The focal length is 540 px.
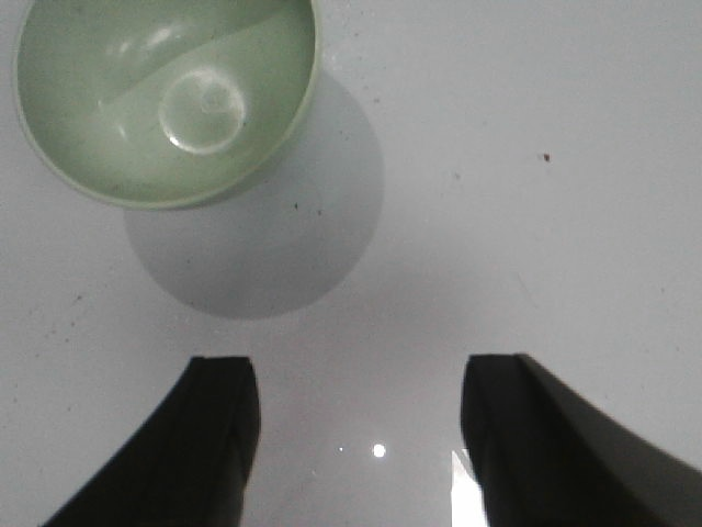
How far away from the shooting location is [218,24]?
0.294 meters

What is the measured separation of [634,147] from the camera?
0.261 meters

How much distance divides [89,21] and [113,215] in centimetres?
9.6

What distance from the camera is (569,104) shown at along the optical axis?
268 millimetres

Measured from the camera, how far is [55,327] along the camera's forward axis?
27.4 cm

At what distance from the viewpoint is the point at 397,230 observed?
0.871ft

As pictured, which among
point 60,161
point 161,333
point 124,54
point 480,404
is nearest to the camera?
point 480,404

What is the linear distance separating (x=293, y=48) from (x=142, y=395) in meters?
0.188

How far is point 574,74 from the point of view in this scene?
27.0 cm

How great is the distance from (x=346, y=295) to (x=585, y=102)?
0.151m

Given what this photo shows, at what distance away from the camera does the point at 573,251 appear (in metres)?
0.255

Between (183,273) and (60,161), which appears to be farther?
(183,273)

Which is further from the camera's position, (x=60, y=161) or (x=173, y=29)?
(x=173, y=29)

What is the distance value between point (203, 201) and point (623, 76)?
21.0 centimetres

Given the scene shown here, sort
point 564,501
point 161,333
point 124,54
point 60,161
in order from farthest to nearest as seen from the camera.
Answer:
point 124,54 → point 161,333 → point 60,161 → point 564,501

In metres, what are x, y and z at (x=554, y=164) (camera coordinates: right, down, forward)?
(0.100, -0.042, 0.263)

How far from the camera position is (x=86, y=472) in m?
0.261

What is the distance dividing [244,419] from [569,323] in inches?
7.67

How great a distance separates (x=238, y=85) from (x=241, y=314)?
121 mm

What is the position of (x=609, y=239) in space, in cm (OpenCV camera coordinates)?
(12.3, -0.5, 25.5)

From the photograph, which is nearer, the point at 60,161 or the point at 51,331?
the point at 60,161

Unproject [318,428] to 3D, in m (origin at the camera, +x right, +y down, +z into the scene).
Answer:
(-0.013, 0.083, 0.254)

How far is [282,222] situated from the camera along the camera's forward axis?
0.272 m
